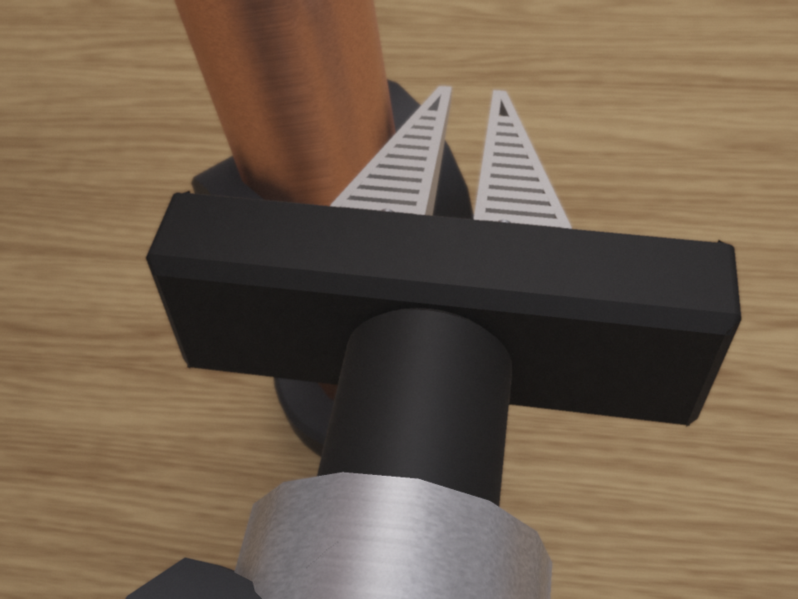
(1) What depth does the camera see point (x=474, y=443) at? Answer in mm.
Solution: 220 mm.
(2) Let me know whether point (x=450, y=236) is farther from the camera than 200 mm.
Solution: Yes.
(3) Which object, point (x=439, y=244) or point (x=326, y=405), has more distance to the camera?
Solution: Point (x=326, y=405).
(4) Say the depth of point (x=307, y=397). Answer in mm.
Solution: 572 mm.
